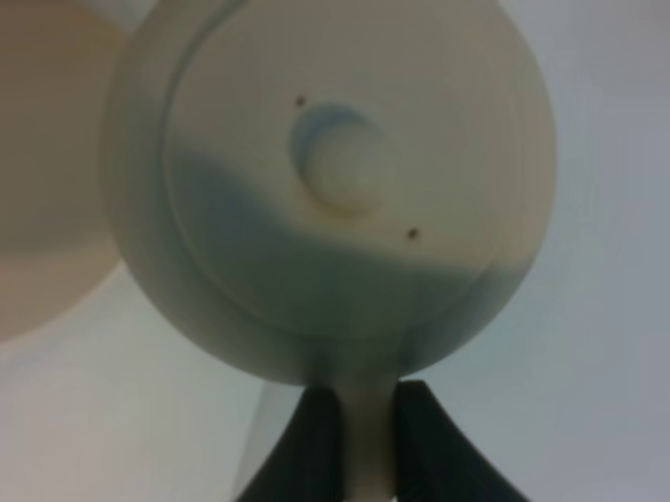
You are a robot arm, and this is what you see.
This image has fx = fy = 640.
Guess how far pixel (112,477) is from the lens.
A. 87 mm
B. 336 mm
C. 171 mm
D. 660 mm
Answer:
B.
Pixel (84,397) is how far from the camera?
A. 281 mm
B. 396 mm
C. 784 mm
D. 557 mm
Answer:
A.
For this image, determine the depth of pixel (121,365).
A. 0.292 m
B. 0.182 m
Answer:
A.
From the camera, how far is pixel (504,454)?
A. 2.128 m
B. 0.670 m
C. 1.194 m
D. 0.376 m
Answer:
D.
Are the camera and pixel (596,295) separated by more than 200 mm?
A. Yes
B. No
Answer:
A.
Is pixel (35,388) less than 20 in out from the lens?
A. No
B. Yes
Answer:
B.
